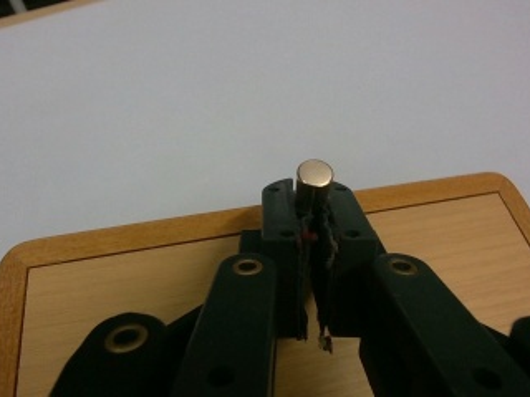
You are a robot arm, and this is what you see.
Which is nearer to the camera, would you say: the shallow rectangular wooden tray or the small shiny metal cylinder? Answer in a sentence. The small shiny metal cylinder is closest.
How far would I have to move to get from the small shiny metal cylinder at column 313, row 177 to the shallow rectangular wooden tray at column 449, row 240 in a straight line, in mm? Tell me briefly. Roughly 75 millimeters in a straight line.
